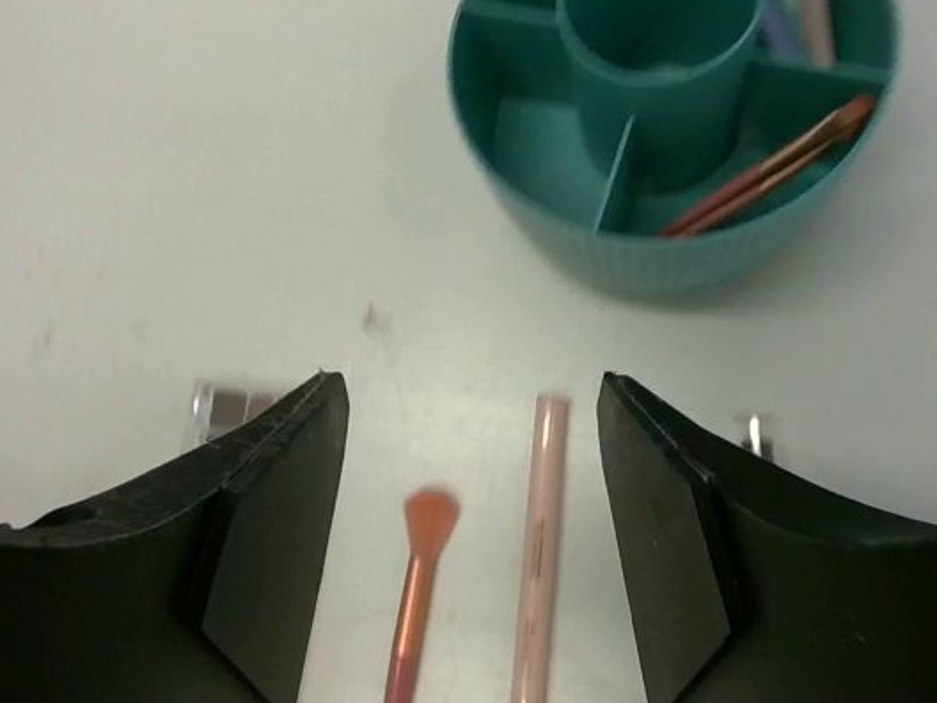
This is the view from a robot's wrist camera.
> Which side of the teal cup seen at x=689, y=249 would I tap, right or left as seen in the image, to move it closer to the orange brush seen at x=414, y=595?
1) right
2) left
1) right
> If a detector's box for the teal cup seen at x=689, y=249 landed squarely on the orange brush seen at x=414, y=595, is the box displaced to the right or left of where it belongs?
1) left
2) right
1) left
